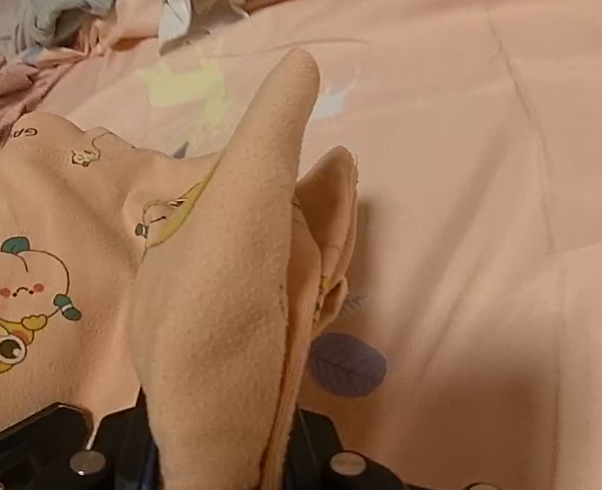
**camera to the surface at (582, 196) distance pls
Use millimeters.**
The depth is 178 mm.

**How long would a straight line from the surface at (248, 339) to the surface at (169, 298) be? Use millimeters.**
17 mm or so.

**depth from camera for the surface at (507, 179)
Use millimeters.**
I'd say 195 mm.

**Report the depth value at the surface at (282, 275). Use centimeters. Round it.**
It's about 9 cm away.

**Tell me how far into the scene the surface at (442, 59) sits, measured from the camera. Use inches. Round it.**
Looks like 10 in.

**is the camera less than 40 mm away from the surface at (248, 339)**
No

